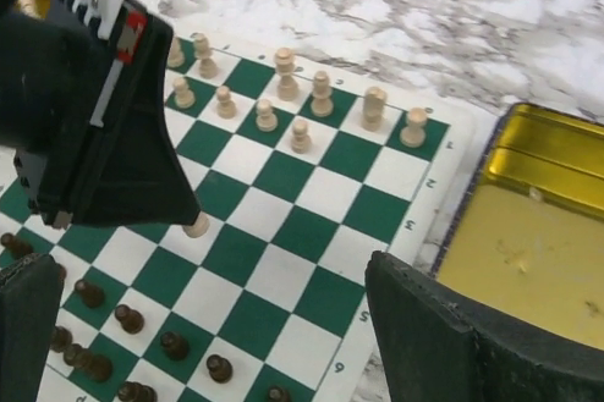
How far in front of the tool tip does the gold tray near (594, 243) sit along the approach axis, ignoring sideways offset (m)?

0.112 m

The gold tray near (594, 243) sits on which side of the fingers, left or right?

Right

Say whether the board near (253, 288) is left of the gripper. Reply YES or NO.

NO

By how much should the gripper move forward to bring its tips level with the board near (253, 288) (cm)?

10.5 cm

